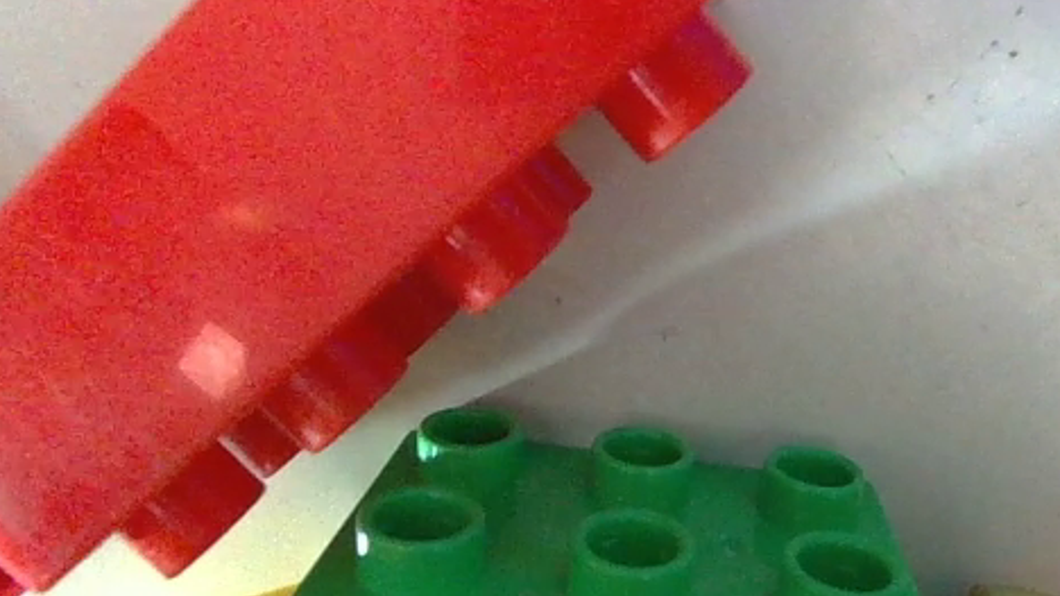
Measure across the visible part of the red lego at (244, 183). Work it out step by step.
Physical span ≈ 2.5 cm
Opposite edges: (139, 62), (401, 365)
Apparent span = √((401 - 139)² + (365 - 62)²) = 401 px
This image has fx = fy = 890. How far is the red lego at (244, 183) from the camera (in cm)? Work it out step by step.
Depth = focal length · physical span / apparent span = 890 · 2.5 / 401 = 5.5 cm
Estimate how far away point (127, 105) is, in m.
0.051
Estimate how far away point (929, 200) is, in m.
0.082
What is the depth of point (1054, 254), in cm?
8.4
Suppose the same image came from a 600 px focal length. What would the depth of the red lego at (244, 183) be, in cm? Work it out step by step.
Depth = focal length · physical span / apparent span = 600 · 2.5 / 401 = 3.7 cm
